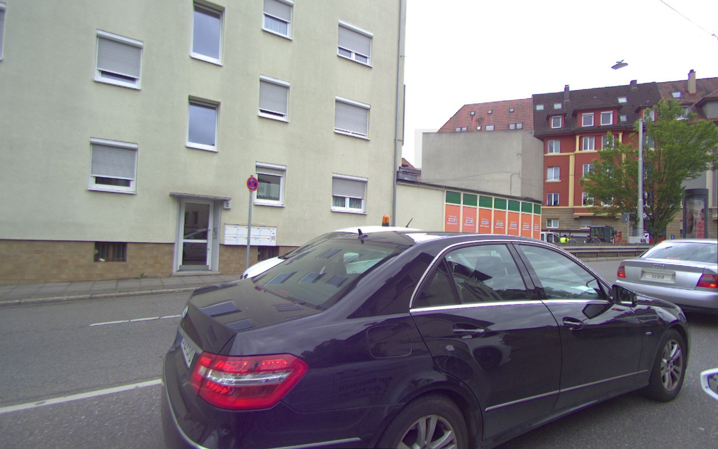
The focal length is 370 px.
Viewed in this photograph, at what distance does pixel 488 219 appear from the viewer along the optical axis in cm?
1911

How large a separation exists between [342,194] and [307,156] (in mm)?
2077

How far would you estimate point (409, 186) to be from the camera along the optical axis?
16297 mm

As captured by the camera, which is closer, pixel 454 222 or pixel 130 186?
pixel 130 186

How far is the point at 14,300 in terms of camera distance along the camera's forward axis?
7.57 meters

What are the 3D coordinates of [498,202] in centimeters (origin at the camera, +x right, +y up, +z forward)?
(723, 125, 1951)

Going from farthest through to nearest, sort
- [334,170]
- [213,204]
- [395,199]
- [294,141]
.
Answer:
[395,199]
[334,170]
[294,141]
[213,204]

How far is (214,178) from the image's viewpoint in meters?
11.8

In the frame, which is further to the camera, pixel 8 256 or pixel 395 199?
pixel 395 199

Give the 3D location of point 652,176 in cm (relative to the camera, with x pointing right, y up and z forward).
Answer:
(2108, 355, 2672)

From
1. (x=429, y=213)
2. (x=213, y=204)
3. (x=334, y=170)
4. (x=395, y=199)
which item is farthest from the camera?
(x=429, y=213)

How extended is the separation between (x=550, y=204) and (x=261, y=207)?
44.5 m

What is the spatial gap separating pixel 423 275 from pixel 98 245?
10.5 metres

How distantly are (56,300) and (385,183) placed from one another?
36.7ft

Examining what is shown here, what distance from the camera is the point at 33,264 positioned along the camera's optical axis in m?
9.46

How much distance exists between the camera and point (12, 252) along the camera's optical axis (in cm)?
923

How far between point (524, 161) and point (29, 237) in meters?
50.1

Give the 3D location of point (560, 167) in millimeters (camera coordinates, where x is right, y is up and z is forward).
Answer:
(25467, 7291, 47195)

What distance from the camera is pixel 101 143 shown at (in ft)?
33.8

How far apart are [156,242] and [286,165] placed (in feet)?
15.7

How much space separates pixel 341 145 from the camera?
14380 mm

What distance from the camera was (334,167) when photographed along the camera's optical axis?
46.5 feet

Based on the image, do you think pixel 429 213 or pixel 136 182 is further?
pixel 429 213
